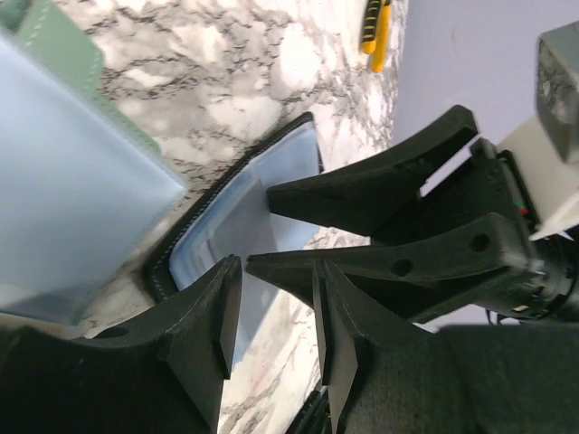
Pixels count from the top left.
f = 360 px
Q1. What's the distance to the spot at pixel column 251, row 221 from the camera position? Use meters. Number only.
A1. 0.198

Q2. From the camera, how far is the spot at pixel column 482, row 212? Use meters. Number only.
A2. 0.159

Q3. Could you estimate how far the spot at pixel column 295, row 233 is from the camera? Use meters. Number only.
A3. 0.266

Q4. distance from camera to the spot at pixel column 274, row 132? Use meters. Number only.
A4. 0.232

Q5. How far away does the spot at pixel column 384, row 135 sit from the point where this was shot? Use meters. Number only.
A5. 0.545

